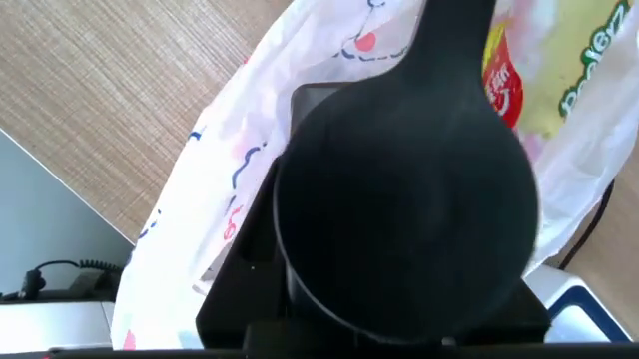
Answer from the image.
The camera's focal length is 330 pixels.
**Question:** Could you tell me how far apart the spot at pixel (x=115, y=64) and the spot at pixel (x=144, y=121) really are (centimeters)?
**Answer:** My estimate is 4cm.

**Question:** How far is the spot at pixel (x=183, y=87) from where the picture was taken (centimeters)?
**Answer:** Maybe 23cm.

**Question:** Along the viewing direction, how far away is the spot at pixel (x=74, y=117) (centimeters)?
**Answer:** 21cm, roughly.

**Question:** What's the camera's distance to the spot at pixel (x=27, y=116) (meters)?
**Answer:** Its depth is about 0.21m.

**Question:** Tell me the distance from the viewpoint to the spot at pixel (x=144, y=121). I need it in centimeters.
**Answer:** The camera is 22cm from the spot at pixel (x=144, y=121).

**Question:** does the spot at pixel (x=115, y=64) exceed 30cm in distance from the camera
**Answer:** No

